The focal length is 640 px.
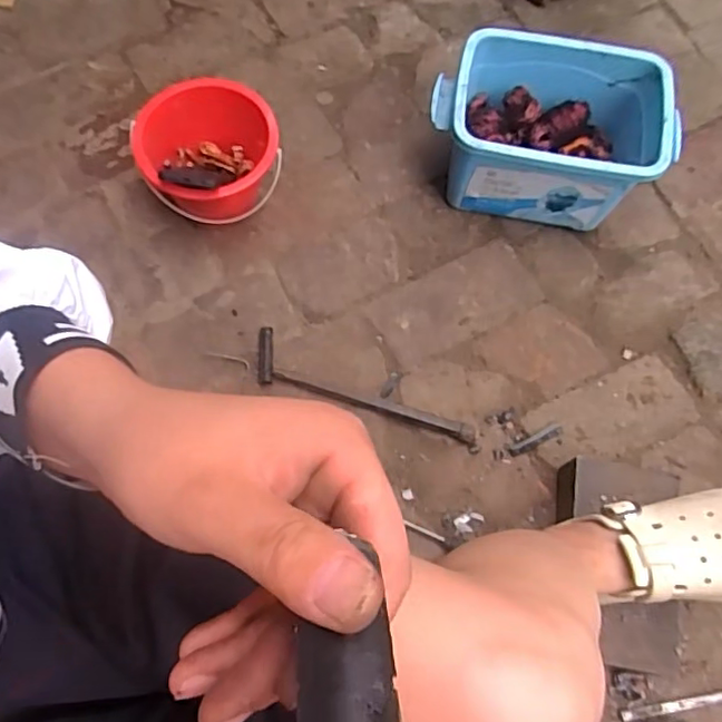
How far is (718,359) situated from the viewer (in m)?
0.88

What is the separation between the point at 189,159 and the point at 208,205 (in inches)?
4.02

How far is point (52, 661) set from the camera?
348mm

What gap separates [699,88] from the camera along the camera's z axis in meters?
1.05

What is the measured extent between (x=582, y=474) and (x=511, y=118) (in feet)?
1.57

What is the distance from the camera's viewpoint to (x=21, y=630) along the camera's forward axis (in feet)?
1.13

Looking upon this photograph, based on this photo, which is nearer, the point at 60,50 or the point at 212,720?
the point at 212,720

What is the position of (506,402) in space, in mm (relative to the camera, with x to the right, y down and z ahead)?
(185, 56, 852)

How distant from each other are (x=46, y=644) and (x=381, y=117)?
0.87 metres

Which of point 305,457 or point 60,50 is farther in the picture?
point 60,50

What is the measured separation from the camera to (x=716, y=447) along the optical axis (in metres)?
0.84

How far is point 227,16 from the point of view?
3.492 feet

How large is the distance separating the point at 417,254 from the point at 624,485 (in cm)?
40.2

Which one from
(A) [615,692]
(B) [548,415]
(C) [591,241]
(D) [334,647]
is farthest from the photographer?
(C) [591,241]

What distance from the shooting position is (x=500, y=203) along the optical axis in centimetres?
90.8

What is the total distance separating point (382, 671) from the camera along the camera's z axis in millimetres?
146

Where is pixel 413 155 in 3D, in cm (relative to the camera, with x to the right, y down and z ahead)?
(7.4, -30.0, 97.4)

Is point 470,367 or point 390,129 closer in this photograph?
point 470,367

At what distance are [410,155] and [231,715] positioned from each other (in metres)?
0.90

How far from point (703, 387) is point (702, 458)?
9.5cm

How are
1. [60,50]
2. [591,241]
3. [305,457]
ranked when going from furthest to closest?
[60,50] → [591,241] → [305,457]

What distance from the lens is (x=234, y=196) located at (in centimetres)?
85.8

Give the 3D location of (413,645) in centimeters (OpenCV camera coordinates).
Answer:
(2.3, 13.0, 29.1)
